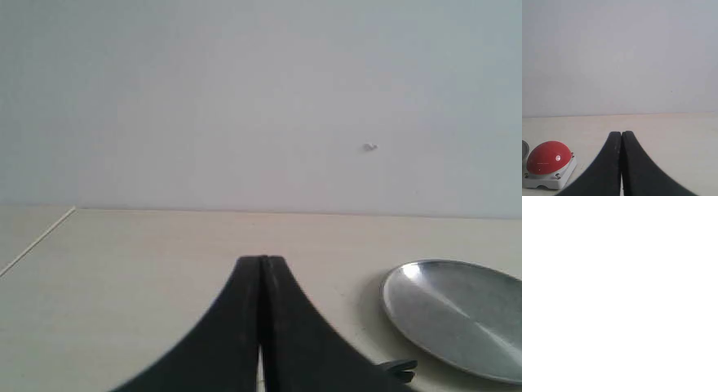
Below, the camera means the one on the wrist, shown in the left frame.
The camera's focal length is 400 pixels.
Operator: The plate at pixel (456, 315) is further than the point at (268, 267) by how much? Use cm.
Robot: 34
Operator: Estimate depth: the point at (45, 158). Use cm.
Robot: 67
Operator: camera to the point at (375, 310) distance pls
Use cm.
Robot: 46
Operator: Say which is nearer to the lens: the point at (95, 20) or the point at (130, 373).
Robot: point at (130, 373)
